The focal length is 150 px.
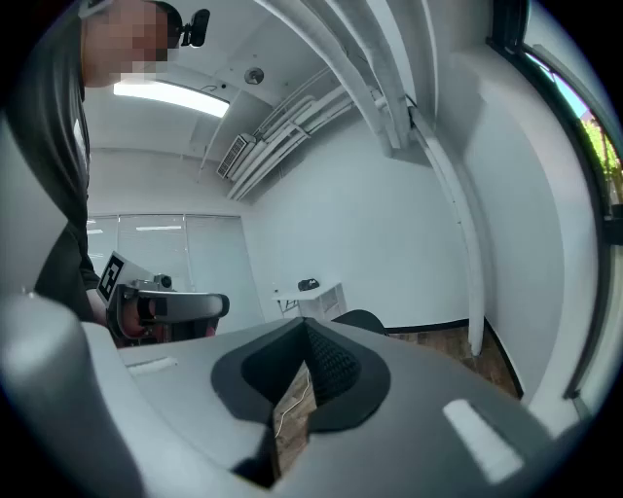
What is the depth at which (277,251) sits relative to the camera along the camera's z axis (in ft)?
8.650

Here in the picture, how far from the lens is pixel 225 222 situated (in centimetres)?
267.3

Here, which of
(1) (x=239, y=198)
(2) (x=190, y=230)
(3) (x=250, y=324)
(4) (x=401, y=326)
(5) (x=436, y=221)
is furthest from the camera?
(1) (x=239, y=198)

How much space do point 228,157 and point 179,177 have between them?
1.132 meters

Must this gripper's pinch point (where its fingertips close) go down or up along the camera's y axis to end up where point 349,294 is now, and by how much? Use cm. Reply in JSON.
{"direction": "down", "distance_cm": 57.5}

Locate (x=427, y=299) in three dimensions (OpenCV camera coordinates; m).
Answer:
(1.261, 0.558, 1.274)

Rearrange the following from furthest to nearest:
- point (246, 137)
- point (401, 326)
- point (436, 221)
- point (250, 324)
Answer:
point (250, 324) > point (246, 137) > point (401, 326) > point (436, 221)

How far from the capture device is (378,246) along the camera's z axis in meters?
1.590

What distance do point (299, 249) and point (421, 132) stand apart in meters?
2.052

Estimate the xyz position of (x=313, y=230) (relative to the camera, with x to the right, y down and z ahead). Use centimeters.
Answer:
(6.7, -24.3, 212.0)

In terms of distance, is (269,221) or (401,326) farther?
(269,221)

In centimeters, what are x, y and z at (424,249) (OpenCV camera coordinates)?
(117.8, 2.8, 128.0)

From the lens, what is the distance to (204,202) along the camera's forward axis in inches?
94.05

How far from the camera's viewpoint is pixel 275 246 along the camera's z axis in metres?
2.658

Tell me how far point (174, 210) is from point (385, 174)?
319.5cm

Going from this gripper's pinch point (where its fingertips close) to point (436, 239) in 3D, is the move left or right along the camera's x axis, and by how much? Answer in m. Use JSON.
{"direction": "right", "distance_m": 1.274}

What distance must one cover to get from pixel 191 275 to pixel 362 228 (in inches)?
105.97

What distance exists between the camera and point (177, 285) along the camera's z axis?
184.3 centimetres

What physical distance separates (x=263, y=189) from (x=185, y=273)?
2.119 meters

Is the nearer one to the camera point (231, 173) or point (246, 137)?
point (246, 137)

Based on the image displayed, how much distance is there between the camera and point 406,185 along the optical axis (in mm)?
1333

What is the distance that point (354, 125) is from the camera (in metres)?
1.581

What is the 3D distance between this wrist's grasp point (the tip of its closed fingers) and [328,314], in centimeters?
217.4

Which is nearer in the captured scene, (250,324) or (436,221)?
(436,221)

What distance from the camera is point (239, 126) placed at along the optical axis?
1.958m

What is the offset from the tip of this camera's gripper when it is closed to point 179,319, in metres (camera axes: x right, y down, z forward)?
(-0.138, 0.029, 0.017)

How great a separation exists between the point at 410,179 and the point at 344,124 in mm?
1207
